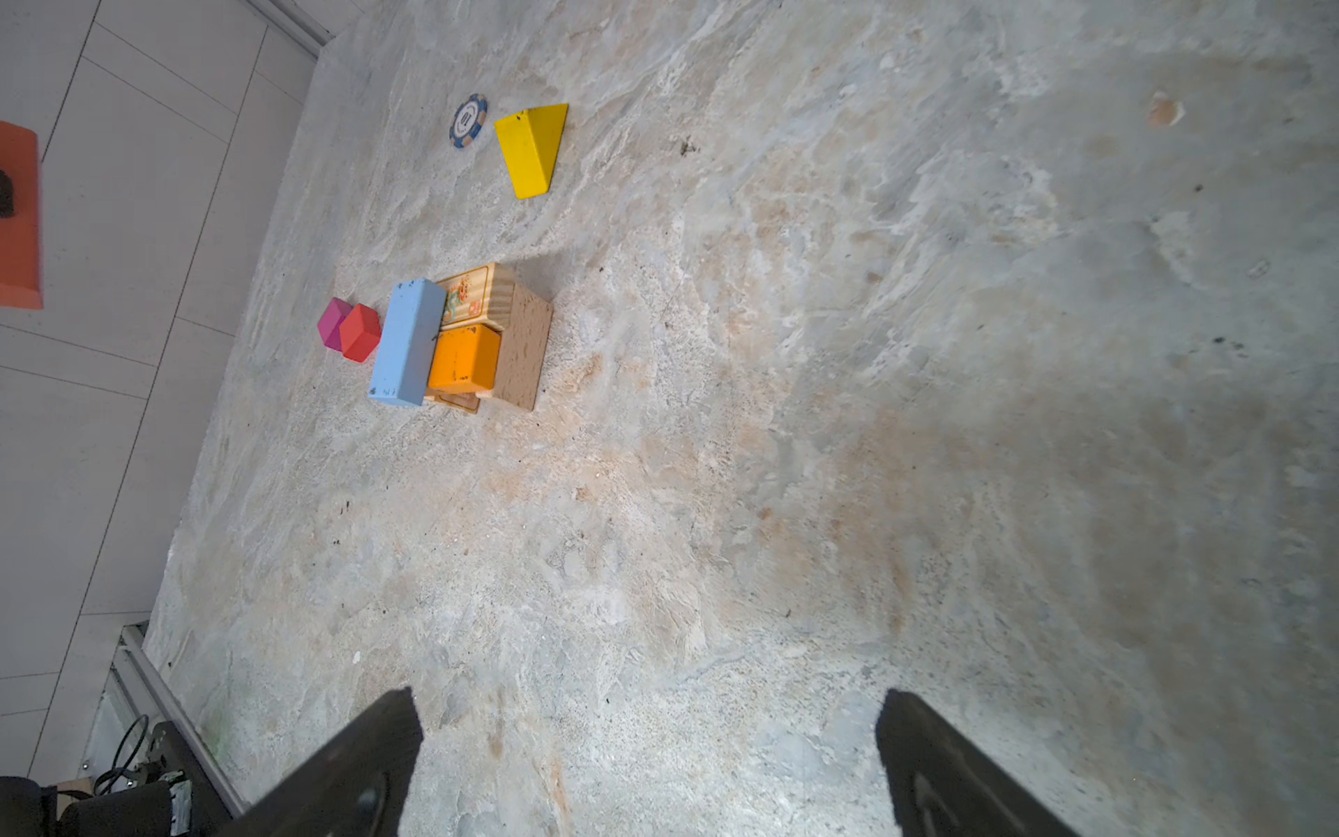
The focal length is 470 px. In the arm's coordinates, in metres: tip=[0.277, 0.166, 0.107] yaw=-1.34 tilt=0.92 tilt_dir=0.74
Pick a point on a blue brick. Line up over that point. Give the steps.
Blue brick: pixel (415, 306)
Where the gripper would land: (778, 667)
Offset right in the picture: about -0.152 m
Offset up in the picture: about 0.157 m
Picture right, in the arm's axes = (cos(yaw), sin(yaw)) = (cos(-1.34), sin(-1.34)) = (0.229, -0.973)
Picture up, in the arm's axes = (-sin(yaw), cos(yaw)) = (0.973, 0.229)
Move = offset right * picture right + offset up * picture up = -0.152 * (0.229, -0.973) + 0.157 * (0.973, 0.229) = (0.118, 0.184) m
Goal = tip + move = (0.277, 0.166) + (0.118, 0.184) = (0.395, 0.350) m
Length of the move = sqrt(0.118^2 + 0.184^2) = 0.219 m
Lined up to begin with (within 0.02 m)? 0.219 >= 0.02, so no
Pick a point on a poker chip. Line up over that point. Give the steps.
Poker chip: pixel (467, 123)
Where the gripper would land: (778, 667)
Offset right in the picture: about -0.205 m
Offset up in the picture: about 0.353 m
Picture right, in the arm's axes = (cos(yaw), sin(yaw)) = (cos(-1.34), sin(-1.34)) = (0.229, -0.973)
Picture up, in the arm's axes = (-sin(yaw), cos(yaw)) = (0.973, 0.229)
Move = offset right * picture right + offset up * picture up = -0.205 * (0.229, -0.973) + 0.353 * (0.973, 0.229) = (0.297, 0.280) m
Goal = tip + move = (0.277, 0.166) + (0.297, 0.280) = (0.574, 0.446) m
Length of the move = sqrt(0.297^2 + 0.280^2) = 0.408 m
Lined up to begin with (within 0.02 m)? 0.408 >= 0.02, so no
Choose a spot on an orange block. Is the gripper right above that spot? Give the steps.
Orange block: pixel (360, 329)
Where the gripper would land: (778, 667)
Offset right in the picture: about -0.298 m
Offset up in the picture: about 0.212 m
Picture right, in the arm's axes = (cos(yaw), sin(yaw)) = (cos(-1.34), sin(-1.34)) = (0.229, -0.973)
Picture up, in the arm's axes = (-sin(yaw), cos(yaw)) = (0.973, 0.229)
Move = offset right * picture right + offset up * picture up = -0.298 * (0.229, -0.973) + 0.212 * (0.973, 0.229) = (0.138, 0.339) m
Goal = tip + move = (0.277, 0.166) + (0.138, 0.339) = (0.415, 0.505) m
Length of the move = sqrt(0.138^2 + 0.339^2) = 0.366 m
Lined up (within 0.02 m)? 0.366 >= 0.02, so no
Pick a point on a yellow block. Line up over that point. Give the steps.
Yellow block: pixel (532, 129)
Where the gripper would land: (778, 667)
Offset right in the picture: about -0.113 m
Offset up in the picture: about 0.273 m
Picture right, in the arm's axes = (cos(yaw), sin(yaw)) = (cos(-1.34), sin(-1.34)) = (0.229, -0.973)
Picture up, in the arm's axes = (-sin(yaw), cos(yaw)) = (0.973, 0.229)
Move = offset right * picture right + offset up * picture up = -0.113 * (0.229, -0.973) + 0.273 * (0.973, 0.229) = (0.240, 0.172) m
Goal = tip + move = (0.277, 0.166) + (0.240, 0.172) = (0.517, 0.338) m
Length of the move = sqrt(0.240^2 + 0.172^2) = 0.295 m
Lined up to begin with (within 0.02 m)? 0.295 >= 0.02, so no
